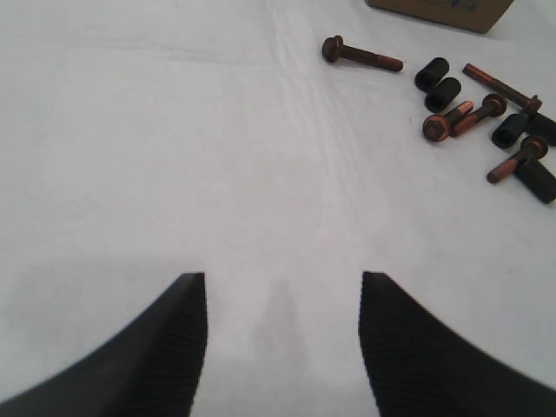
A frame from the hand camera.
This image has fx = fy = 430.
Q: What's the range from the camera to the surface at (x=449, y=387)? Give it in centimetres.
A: approximately 6.6 centimetres
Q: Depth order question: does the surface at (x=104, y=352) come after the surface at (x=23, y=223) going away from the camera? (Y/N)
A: N
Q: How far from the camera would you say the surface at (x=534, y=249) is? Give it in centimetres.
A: approximately 29.3 centimetres
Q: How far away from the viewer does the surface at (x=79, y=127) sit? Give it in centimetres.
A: approximately 23.1 centimetres
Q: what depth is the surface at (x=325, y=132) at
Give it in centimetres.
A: approximately 29.1 centimetres
